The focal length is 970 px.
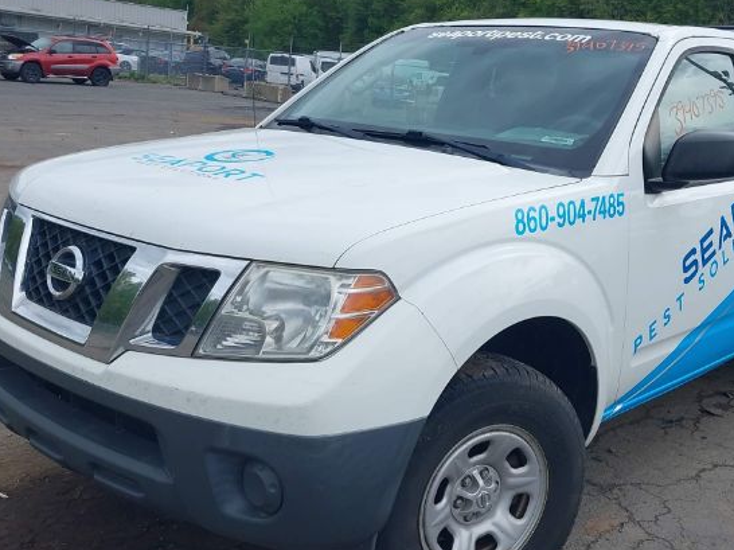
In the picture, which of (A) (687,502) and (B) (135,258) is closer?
(B) (135,258)

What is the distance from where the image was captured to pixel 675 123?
3.70 metres

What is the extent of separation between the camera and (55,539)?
3431 millimetres

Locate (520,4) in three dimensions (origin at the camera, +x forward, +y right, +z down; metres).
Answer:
(60.20, 9.68, -17.02)

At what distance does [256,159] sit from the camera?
3.33 meters

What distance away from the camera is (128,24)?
223ft

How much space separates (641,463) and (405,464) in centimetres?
206

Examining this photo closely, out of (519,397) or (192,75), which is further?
(192,75)

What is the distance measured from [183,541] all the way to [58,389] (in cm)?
85

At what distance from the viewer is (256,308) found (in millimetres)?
2504

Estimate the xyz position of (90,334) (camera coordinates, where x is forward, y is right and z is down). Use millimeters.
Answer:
(2697, -743, 159)

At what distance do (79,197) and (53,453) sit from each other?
29.5 inches

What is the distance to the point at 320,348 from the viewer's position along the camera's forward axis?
247cm

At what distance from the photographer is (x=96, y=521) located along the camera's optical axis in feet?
11.7

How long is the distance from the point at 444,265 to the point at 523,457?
2.39 ft

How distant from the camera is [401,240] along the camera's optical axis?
101 inches

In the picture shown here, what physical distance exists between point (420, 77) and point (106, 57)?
34.2 meters

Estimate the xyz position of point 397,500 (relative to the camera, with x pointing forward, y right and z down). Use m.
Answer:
(2.62, 0.08, 0.61)

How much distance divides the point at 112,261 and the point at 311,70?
1459 inches

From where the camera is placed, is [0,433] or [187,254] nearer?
[187,254]

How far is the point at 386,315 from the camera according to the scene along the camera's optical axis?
8.25 ft

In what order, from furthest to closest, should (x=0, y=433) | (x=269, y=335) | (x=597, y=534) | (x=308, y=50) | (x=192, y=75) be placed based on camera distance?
(x=308, y=50)
(x=192, y=75)
(x=0, y=433)
(x=597, y=534)
(x=269, y=335)

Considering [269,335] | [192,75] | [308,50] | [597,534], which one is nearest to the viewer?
[269,335]
